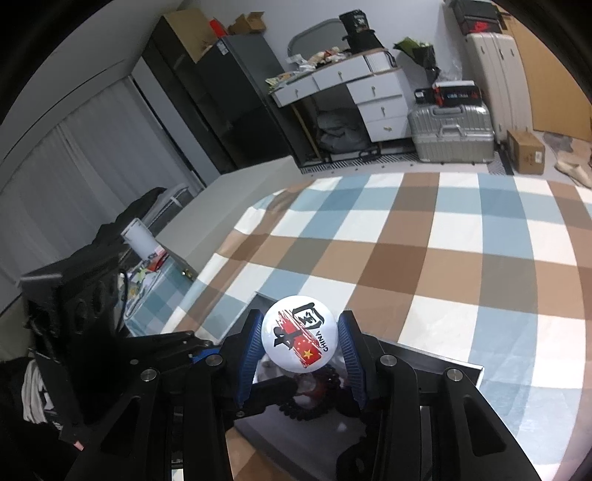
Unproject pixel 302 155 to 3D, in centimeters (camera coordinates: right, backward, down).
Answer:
(-0.1, -190.2, -90.4)

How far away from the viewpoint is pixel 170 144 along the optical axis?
2555 mm

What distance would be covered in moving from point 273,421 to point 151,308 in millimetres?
806

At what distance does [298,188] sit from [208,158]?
2.65 metres

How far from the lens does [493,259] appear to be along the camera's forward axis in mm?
169

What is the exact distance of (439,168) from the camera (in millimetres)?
1028

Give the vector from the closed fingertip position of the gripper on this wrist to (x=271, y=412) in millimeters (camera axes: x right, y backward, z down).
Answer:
(-29, -39, 102)

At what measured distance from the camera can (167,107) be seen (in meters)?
2.05

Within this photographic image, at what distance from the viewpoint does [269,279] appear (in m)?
0.31

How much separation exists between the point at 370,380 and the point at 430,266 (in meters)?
0.17

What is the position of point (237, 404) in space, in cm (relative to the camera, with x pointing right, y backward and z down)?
(-2.2, -6.4, 5.1)

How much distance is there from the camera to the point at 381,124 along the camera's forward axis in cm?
128.5

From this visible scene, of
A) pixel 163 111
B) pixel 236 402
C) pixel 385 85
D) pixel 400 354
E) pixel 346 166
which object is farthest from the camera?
pixel 163 111

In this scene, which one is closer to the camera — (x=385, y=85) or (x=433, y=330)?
(x=433, y=330)

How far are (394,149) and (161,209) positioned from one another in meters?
1.75

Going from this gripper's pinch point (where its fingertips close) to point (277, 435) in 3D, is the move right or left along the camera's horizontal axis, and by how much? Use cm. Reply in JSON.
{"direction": "left", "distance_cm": 2.2}

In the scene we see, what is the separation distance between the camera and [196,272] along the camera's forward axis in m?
0.41

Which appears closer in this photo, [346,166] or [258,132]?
[346,166]

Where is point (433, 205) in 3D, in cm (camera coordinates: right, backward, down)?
(17.3, -25.9, -6.7)

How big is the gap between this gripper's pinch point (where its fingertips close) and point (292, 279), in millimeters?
157

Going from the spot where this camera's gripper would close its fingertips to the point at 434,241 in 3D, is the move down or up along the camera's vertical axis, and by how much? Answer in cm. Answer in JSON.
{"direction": "up", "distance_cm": 5.3}

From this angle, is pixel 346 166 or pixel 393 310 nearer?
pixel 393 310

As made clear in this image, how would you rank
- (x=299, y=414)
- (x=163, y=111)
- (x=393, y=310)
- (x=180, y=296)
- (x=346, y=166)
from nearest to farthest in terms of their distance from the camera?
1. (x=299, y=414)
2. (x=393, y=310)
3. (x=180, y=296)
4. (x=346, y=166)
5. (x=163, y=111)

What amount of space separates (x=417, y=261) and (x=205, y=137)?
2.80m

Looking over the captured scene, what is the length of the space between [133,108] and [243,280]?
3664 mm

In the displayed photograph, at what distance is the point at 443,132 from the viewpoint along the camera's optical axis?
88.2 cm

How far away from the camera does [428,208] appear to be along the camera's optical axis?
262 millimetres
